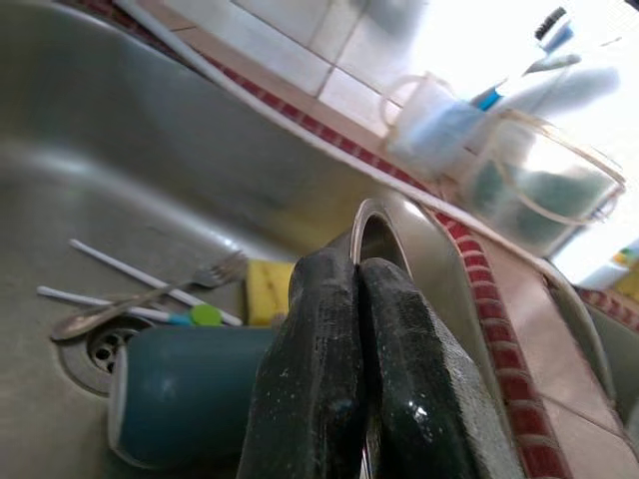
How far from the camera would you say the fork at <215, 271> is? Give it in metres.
0.378 metres.
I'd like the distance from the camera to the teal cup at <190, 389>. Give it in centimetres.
Around 21.6 centimetres.
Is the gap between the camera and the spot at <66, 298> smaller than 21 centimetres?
no
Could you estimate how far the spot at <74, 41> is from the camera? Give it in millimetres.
Depth: 307 millimetres.
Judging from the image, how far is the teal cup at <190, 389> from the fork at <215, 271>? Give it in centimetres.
It comes to 17.2 centimetres.
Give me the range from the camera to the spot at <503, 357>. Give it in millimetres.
Roughly 231 millimetres.
